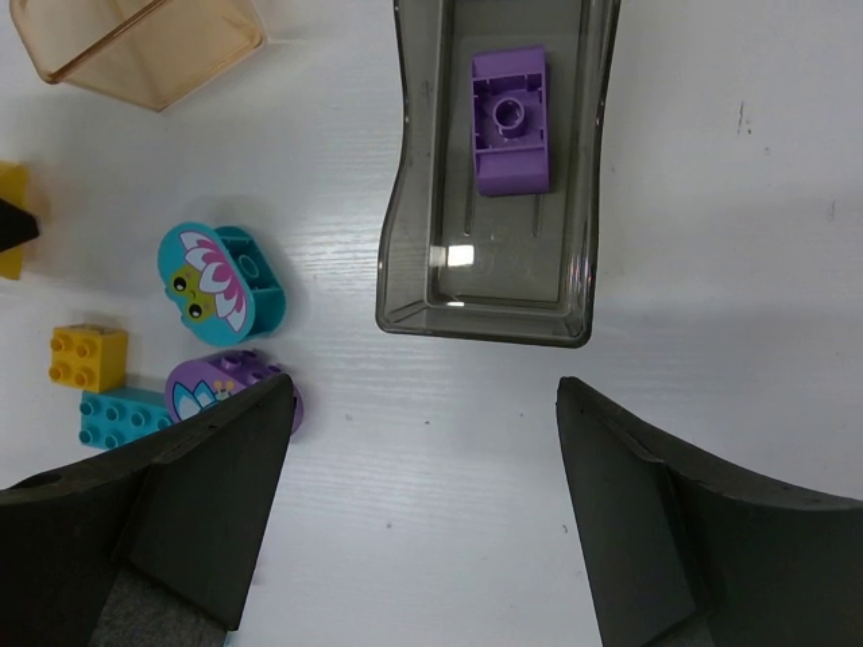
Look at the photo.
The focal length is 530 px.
Question: In image pixel coordinates, with x growing rightward, does the teal oval lego near 217,275 have a smaller x value than the purple brick near 507,80?
Answer: yes

Question: If this image were rotated 180 degrees, on which side of the purple brick near 507,80 would the small teal brick near 117,417 be, right or left?
Answer: right

Question: Which half, bottom or top, does the teal oval lego near 217,275 occupy after the frame is given a three-quarter turn clockwise?
Answer: bottom

